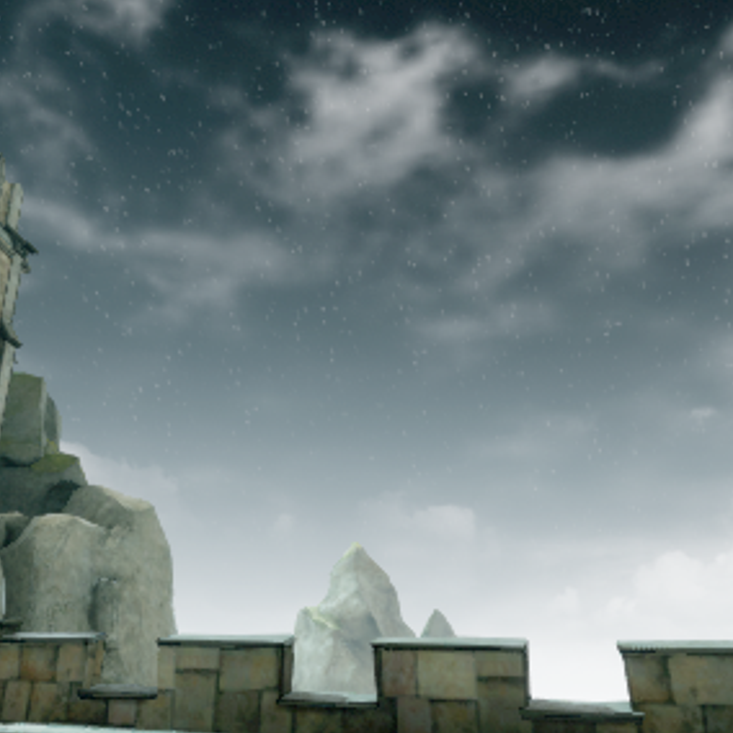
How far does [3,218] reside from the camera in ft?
120

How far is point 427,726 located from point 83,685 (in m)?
6.02

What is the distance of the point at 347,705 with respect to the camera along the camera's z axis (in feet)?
42.7

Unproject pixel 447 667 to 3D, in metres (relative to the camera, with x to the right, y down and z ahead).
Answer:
(1.12, 4.57, 12.97)

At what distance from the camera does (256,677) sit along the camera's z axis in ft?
44.3

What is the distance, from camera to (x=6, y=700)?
563 inches

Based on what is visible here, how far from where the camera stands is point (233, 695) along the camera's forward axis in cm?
1348

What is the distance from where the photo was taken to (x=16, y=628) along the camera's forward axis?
15.3 metres

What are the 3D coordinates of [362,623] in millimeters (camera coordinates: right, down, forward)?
(-922, 23476, 76742)

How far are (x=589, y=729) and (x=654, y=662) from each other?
131cm

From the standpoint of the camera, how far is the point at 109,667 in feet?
94.9

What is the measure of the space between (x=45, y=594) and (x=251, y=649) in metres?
16.9

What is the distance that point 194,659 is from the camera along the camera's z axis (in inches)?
545

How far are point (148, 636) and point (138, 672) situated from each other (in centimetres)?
168

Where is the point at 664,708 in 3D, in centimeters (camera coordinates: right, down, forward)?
(395, 469, 1220)

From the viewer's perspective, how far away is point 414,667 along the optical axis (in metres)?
13.1
